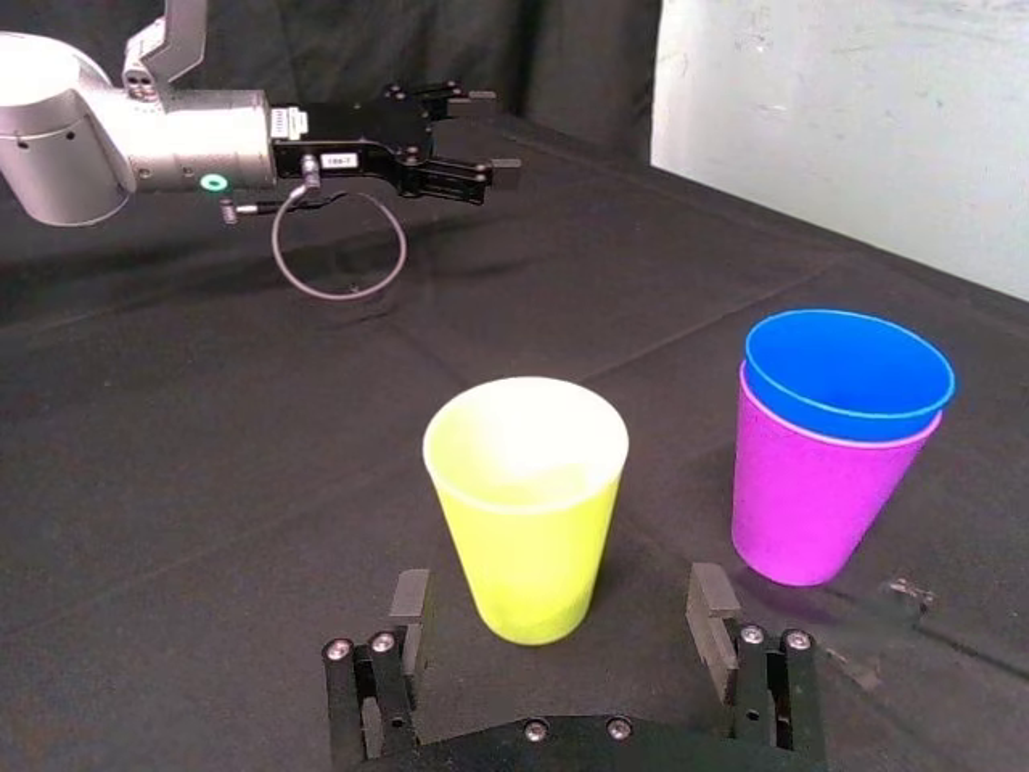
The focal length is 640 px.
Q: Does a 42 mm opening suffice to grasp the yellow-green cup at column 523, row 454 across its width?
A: No
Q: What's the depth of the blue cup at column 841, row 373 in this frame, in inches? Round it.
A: Approx. 9 in
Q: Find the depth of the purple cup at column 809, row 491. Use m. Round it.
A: Approx. 0.21 m
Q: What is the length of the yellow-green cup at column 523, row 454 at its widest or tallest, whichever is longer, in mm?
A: Approx. 91 mm
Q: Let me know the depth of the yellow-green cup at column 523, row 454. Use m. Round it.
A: Approx. 0.23 m
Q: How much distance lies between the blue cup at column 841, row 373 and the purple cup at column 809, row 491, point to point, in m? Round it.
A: Approx. 0.06 m
